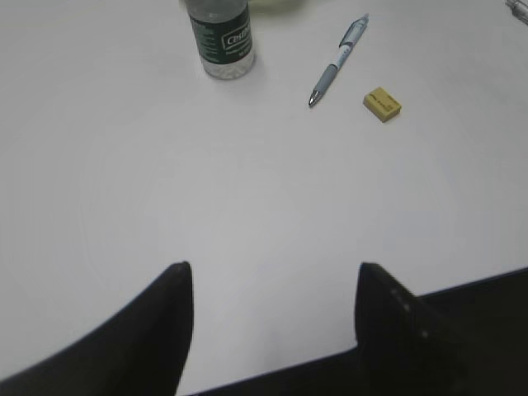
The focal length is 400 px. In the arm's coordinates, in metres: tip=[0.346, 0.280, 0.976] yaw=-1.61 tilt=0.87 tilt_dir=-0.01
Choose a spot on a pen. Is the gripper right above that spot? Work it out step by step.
Pen: at (356, 29)
Going straight down, the gripper lands at: (278, 365)
Error right in the image ≈ 0.091 m
Error up in the image ≈ 0.343 m
Image right, in the arm's axes = (cos(yaw), sin(yaw)) = (cos(-1.61), sin(-1.61)) = (-0.039, -0.999)
Image up, in the arm's axes = (-sin(yaw), cos(yaw)) = (0.999, -0.039)
Move = error right × image right + error up × image up = 0.091 × (-0.039, -0.999) + 0.343 × (0.999, -0.039) = (0.339, -0.104) m
Target = tip + move = (0.346, 0.280) + (0.339, -0.104) = (0.685, 0.176) m
Length of the move = √(0.339² + (-0.104)²) = 0.355 m
Lined up (within 0.02 m)? 0.355 ≥ 0.02, so no
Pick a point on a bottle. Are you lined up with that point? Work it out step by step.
Bottle: at (219, 21)
Going straight down, the gripper lands at: (278, 365)
Error right in the image ≈ -0.051 m
Error up in the image ≈ 0.280 m
Image right, in the arm's axes = (cos(yaw), sin(yaw)) = (cos(-1.61), sin(-1.61)) = (-0.039, -0.999)
Image up, in the arm's axes = (-sin(yaw), cos(yaw)) = (0.999, -0.039)
Move = error right × image right + error up × image up = -0.051 × (-0.039, -0.999) + 0.280 × (0.999, -0.039) = (0.282, 0.040) m
Target = tip + move = (0.346, 0.280) + (0.282, 0.040) = (0.628, 0.320) m
Length of the move = √(0.282² + 0.040²) = 0.285 m
Lined up (within 0.02 m)? 0.285 ≥ 0.02, so no
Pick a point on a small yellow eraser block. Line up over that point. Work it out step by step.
Small yellow eraser block: at (378, 101)
Going straight down, the gripper lands at: (278, 365)
Error right in the image ≈ 0.101 m
Error up in the image ≈ 0.239 m
Image right, in the arm's axes = (cos(yaw), sin(yaw)) = (cos(-1.61), sin(-1.61)) = (-0.039, -0.999)
Image up, in the arm's axes = (-sin(yaw), cos(yaw)) = (0.999, -0.039)
Move = error right × image right + error up × image up = 0.101 × (-0.039, -0.999) + 0.239 × (0.999, -0.039) = (0.235, -0.110) m
Target = tip + move = (0.346, 0.280) + (0.235, -0.110) = (0.581, 0.170) m
Length of the move = √(0.235² + (-0.110)²) = 0.259 m
Lined up before moving (within 0.02 m)? 0.259 ≥ 0.02, so no
